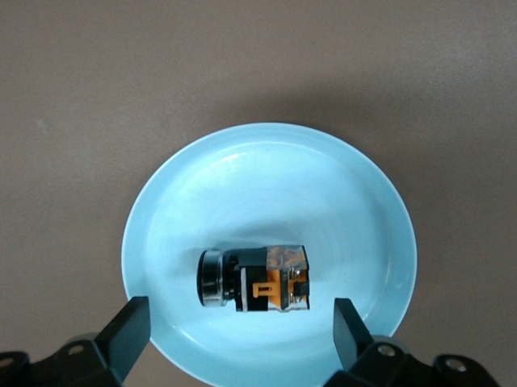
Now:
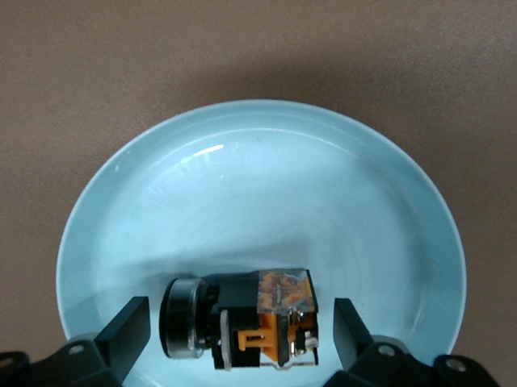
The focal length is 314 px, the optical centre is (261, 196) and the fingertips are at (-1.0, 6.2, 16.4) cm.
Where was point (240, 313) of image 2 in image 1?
[254, 270]
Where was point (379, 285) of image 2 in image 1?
[356, 259]
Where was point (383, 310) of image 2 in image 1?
[360, 278]
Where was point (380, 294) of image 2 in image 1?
[357, 266]
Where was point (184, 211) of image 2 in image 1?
[213, 201]
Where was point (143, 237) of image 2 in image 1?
[182, 220]
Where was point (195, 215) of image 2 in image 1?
[220, 204]
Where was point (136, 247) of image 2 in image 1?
[177, 227]
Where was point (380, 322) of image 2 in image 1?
[358, 287]
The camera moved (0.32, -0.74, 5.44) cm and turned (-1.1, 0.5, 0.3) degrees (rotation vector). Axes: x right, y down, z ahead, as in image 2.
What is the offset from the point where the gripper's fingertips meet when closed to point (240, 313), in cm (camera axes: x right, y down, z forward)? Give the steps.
Match in image 1: (254, 270)
Lens distortion: small
With the camera's turn undone = (254, 270) rotated by (1.1, -0.5, -0.3) degrees = (252, 264)
Parallax in y = 264 - 313 = -49 px
Pixels from centre = 264 - 196 = 68 px
Depth = (focal length * move down - pixels from centre * move ahead) / parallax = (314 * (-0.74) - 68 * 5.44) / (-49) = (-232.36 - 369.92) / (-49) = -602.28 / (-49) = 12.3 cm
Right of the camera = (x - centre x) * depth / focal length = (240 - 261) * 12.3 / 314 = -0.8 cm
Down from the camera = (y - centre y) * depth / focal length = (313 - 196) * 12.3 / 314 = 4.6 cm
Offset = (right, down, depth) - fingertips = (-0.8, 4.6, 12.3) - (-1.0, 6.2, 16.4) = (0.2, -1.6, -4.1) cm
Would closing now pinch that exact spot? no
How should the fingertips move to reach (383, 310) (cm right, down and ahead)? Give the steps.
Match in image 1: (360, 278)
Lens distortion: small
With the camera's turn undone = (360, 278) rotated by (1.1, -0.5, -0.3) degrees = (357, 271)
Parallax in y = 271 - 310 = -39 px
Pixels from centre = 271 - 196 = 75 px
Depth = (focal length * move down - pixels from centre * move ahead) / parallax = (314 * (-0.74) - 75 * 5.44) / (-39) = (-232.36 - 408) / (-39) = -640.36 / (-39) = 16.4 cm
Right of the camera = (x - centre x) * depth / focal length = (383 - 261) * 16.4 / 314 = 6.4 cm
Down from the camera = (y - centre y) * depth / focal length = (310 - 196) * 16.4 / 314 = 6.0 cm
Offset = (right, down, depth) - fingertips = (6.4, 6.0, 16.4) - (-1.0, 6.2, 16.4) = (7.4, -0.2, 0.0) cm
Would closing now pinch that exact spot? no
